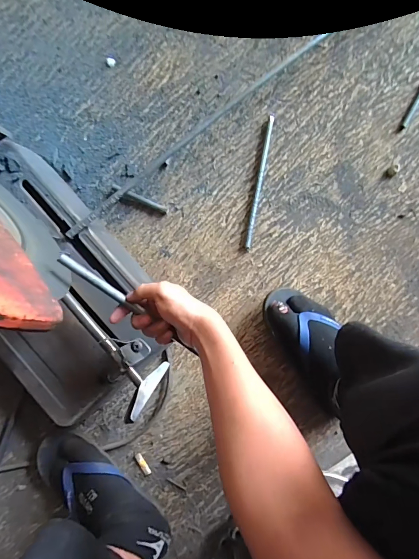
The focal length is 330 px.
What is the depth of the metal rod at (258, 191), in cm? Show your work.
Edges: (272, 114), (246, 251)
Actual size: about 26.1 cm
Size in the image = sqrt((272 - 246)^2 + (251 - 114)^2) = 139 px
Distance from the camera = focal length * actual size / size in the image = 330 * 26.1 / 139 = 62.0 cm
